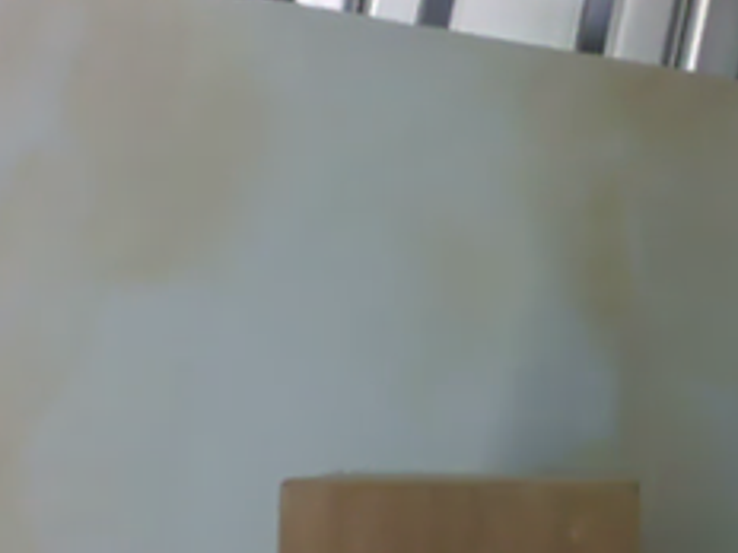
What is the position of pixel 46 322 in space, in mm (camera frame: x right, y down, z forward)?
(-79, 11, 360)

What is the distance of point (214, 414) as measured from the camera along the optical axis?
1.163ft

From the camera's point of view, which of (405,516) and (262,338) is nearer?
(405,516)

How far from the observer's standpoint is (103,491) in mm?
357

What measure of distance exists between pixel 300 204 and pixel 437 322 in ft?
0.145

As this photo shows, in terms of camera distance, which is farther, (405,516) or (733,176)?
(733,176)

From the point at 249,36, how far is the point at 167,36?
0.021 meters

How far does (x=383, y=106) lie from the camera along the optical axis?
0.352 metres

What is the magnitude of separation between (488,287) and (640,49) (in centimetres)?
6.9

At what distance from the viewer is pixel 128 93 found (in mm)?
360

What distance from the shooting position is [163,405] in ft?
1.169

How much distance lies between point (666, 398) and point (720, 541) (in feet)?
0.119

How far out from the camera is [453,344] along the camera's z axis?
0.348m

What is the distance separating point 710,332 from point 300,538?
0.629 feet

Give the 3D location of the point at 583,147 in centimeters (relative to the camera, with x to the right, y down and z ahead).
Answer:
(5.2, -3.1, 34.6)

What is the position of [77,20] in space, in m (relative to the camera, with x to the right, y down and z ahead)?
(-0.072, -0.063, 0.362)

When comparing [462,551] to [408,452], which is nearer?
[462,551]

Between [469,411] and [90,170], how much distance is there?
0.362 ft

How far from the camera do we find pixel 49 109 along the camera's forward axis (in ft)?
1.187

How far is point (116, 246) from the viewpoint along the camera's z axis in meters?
0.359

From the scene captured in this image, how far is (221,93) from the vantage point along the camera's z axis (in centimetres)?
35.7
